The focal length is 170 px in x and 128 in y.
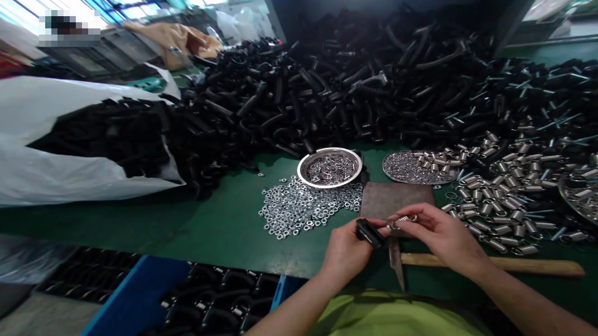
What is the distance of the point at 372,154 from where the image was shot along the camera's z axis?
46.8 centimetres

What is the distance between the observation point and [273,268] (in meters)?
0.360

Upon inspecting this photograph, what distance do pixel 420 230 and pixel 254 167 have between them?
475 millimetres

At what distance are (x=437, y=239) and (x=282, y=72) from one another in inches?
24.16

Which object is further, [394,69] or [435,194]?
[394,69]

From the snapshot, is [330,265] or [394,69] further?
[394,69]

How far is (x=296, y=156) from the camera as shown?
0.550 meters

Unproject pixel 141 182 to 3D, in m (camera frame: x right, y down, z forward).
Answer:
(-0.334, 0.041, 0.480)

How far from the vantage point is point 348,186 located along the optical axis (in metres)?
0.413

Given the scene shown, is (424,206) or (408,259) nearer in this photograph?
(424,206)

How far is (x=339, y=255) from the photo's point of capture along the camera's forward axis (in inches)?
9.02

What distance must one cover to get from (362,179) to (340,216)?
0.429ft

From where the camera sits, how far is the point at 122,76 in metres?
1.706

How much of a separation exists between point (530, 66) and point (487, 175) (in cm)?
30.7

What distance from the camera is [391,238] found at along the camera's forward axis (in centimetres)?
28.1

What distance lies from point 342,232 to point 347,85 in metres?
0.465

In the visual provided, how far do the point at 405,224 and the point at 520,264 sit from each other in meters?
0.220

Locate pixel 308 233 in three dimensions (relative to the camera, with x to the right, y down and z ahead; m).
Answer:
(0.024, 0.186, 0.377)

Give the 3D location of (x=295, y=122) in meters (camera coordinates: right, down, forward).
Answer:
(-0.003, -0.167, 0.487)

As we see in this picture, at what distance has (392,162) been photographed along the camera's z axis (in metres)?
0.416

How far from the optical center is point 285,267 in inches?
13.87
